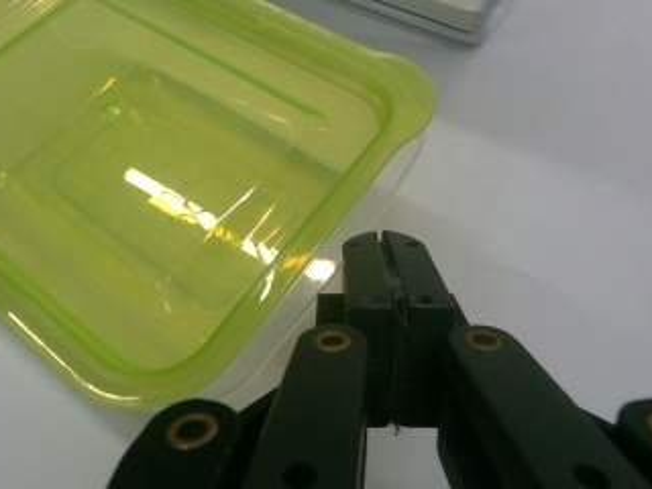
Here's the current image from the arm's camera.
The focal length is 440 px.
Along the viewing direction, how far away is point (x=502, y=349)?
Roughly 6.8 centimetres.

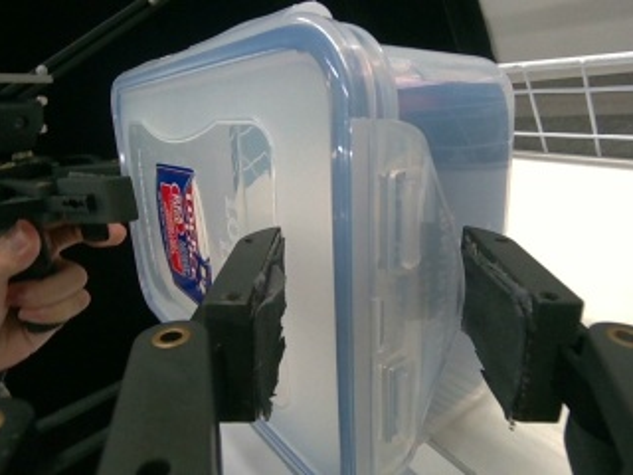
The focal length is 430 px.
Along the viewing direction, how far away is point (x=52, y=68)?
Roughly 95.4 centimetres.

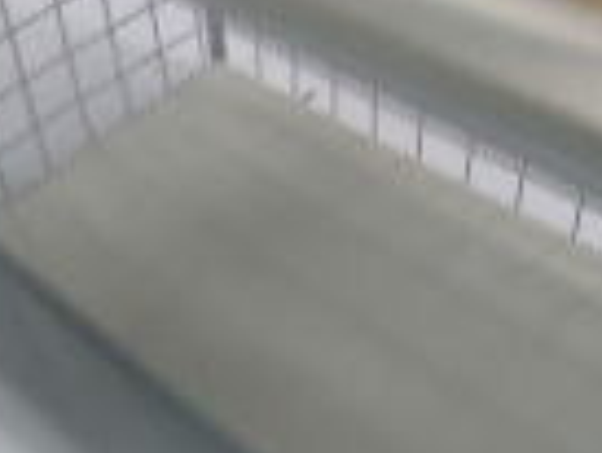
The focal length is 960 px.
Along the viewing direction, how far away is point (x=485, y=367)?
Roughly 34.8 centimetres.

